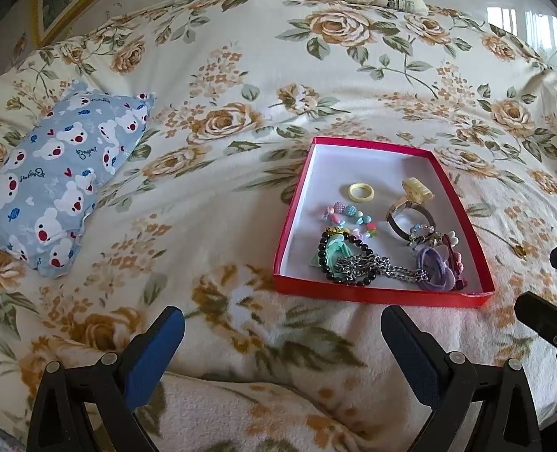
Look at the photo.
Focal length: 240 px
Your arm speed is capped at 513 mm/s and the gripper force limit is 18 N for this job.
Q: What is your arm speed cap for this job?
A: 513 mm/s
Q: If I'm looking through this camera, how far away is the point at (288, 50) in centimeters? Number only.
A: 50.7
Q: Find the distance between the point at (207, 251) and the shallow red box near (380, 296). Give it in centimeters. Number only.
A: 20.4
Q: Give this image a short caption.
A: Box of accessories on floral fabric
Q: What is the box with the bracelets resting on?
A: It is resting on a blanket with a floral pattern.
Q: Along the viewing direction, how far away is the point at (226, 172) in centimeters? Number only.
A: 43.4
Q: Tell which is farther away: the shallow red box near (380, 296) or the fuzzy floral blanket near (240, 90).
A: fuzzy floral blanket
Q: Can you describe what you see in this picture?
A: A shallow box holding bracelets, hair ties and other small accessories sits on a flower-patterned blanket, with a blue patterned pouch or cushion off to the left and black gripper parts at the edges.
